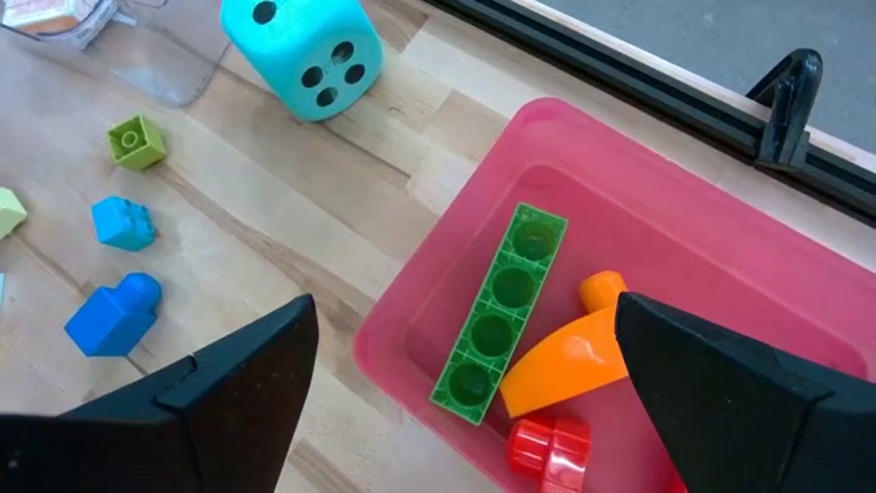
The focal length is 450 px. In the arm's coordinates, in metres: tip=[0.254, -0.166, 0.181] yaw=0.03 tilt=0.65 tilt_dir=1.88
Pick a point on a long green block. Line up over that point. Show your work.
Long green block: at (498, 315)
Where the gripper would land: (509, 344)
Gap right in the image ≈ -0.005 m
Gap up in the image ≈ 0.016 m
Image right, in the arm's axes = (cos(yaw), sin(yaw)) = (cos(0.03), sin(0.03)) = (1.000, 0.030)
Image up, in the arm's axes = (-sin(yaw), cos(yaw)) = (-0.030, 1.000)
Move = gap right · image right + gap up · image up = -0.005 · (1.000, 0.030) + 0.016 · (-0.030, 1.000) = (-0.005, 0.016) m
New position = tip + move = (0.254, -0.166) + (-0.005, 0.016) = (0.249, -0.150) m
Length of the move = √((-0.005)² + 0.016²) = 0.017 m
Lined up before moving (within 0.02 m)? 0.017 < 0.02, so yes
